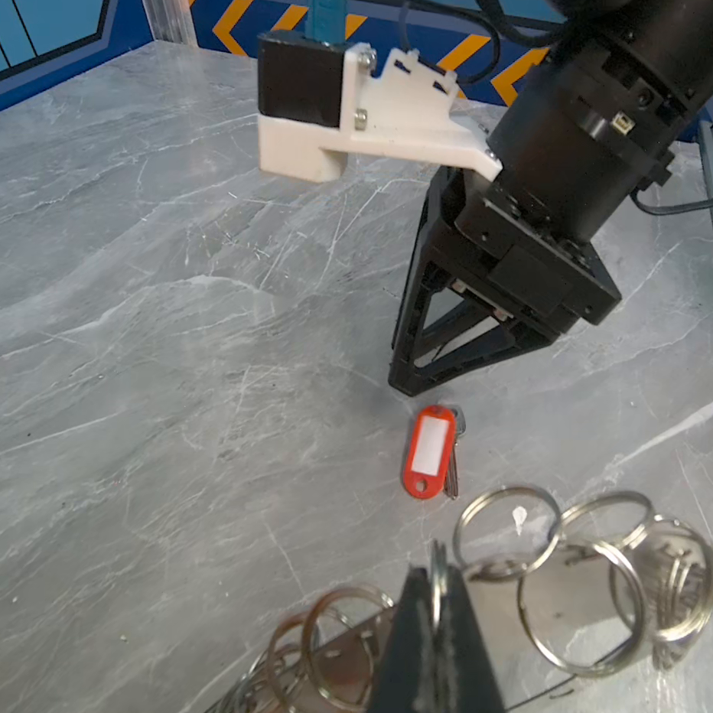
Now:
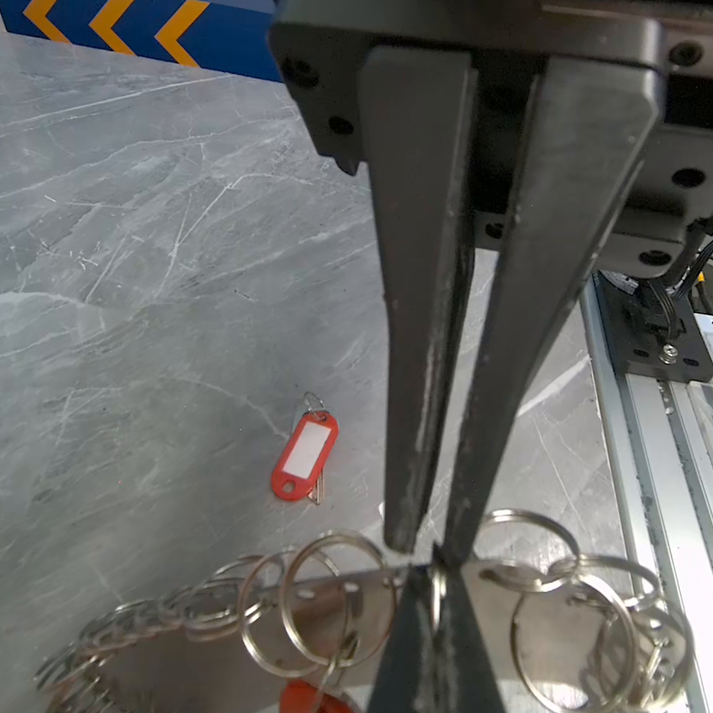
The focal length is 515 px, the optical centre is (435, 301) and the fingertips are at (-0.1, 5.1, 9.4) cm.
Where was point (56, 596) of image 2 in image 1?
[236, 542]
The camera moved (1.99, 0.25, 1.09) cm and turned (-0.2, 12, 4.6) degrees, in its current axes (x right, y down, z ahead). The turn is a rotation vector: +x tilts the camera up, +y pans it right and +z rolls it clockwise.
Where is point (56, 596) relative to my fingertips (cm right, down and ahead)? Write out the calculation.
Same point in image 1: (236, 542)
Lens distortion: small
Corrected for the turn = (236, 542) rotated by (0.2, -12, -4.6) degrees = (123, 587)
Disparity in x = 123 − 56 = 67 px
Pixels from centre = 123 − 435 = -312 px
Depth = (focal length × move right − pixels from centre × move ahead) / disparity = (515 × 1.99 − (-312) × 1.09) / 67 = (1024.85 − (-340.08)) / 67 = 1364.93 / 67 = 20.4 cm
Right of the camera ≈ -15.0 cm
Down from the camera ≈ 11.0 cm
From the fingertips = (right, down, depth) − fingertips = (-15.0, 11.0, 20.4) − (-0.1, 5.1, 9.4) = (-14.9, 5.9, 11.0) cm
Between the fingers? no
